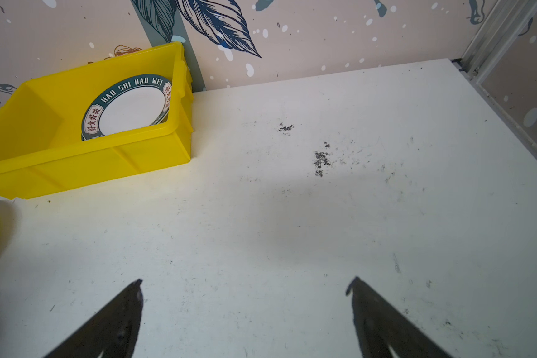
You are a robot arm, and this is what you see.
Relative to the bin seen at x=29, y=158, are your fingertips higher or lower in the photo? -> lower
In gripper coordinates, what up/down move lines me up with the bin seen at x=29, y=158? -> down: 3.6 centimetres
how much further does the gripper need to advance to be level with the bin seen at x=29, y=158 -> 22.8 centimetres
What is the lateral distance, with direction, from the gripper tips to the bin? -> left: 32.1 centimetres
